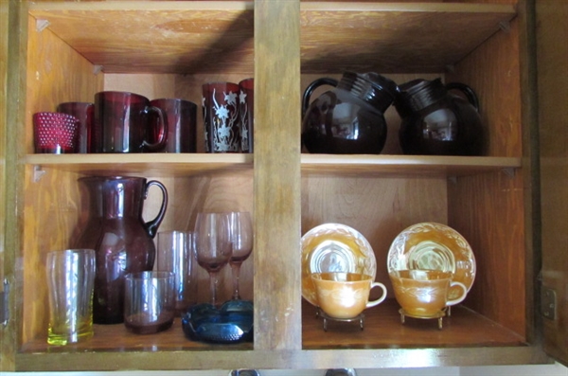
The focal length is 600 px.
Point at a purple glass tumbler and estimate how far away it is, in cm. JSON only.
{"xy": [246, 114], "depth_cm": 95.7}
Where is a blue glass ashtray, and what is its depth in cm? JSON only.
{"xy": [220, 322], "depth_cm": 87.9}
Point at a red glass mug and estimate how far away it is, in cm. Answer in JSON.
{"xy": [126, 124], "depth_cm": 94.2}
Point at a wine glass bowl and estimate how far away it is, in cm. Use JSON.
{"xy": [213, 245], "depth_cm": 98.1}
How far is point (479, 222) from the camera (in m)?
1.02
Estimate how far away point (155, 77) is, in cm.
112.9
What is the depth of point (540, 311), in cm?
85.0
